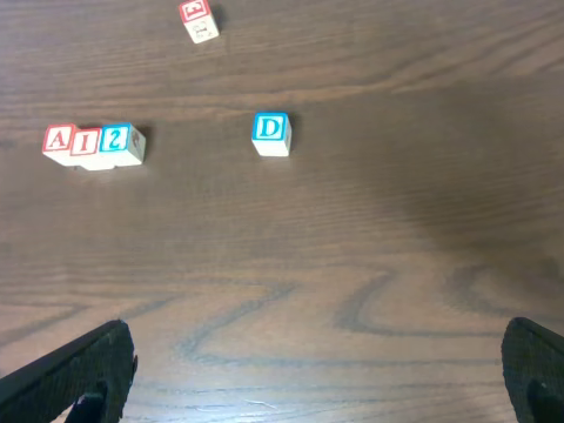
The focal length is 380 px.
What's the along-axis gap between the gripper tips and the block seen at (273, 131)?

27.4 cm

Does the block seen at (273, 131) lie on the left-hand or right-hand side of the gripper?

left

